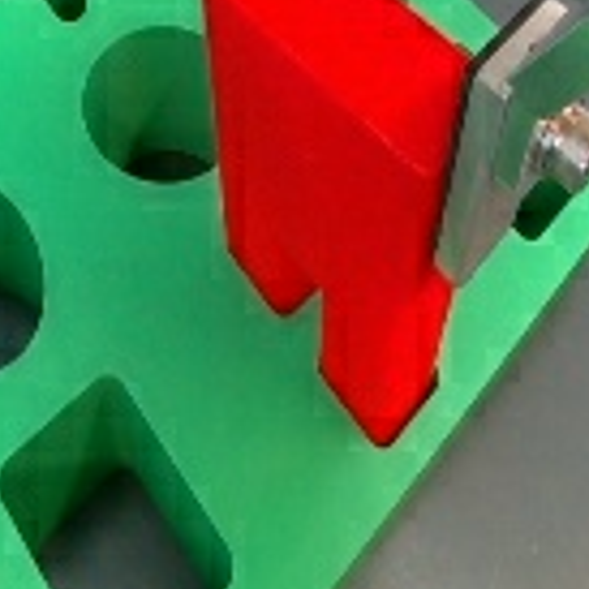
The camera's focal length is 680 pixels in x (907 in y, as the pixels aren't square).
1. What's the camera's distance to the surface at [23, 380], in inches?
Around 6.8 inches.
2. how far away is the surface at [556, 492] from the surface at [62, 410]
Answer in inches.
Around 6.5 inches.
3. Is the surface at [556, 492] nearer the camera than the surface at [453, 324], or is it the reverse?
The surface at [453, 324].
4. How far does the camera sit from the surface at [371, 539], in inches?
Around 6.8 inches.
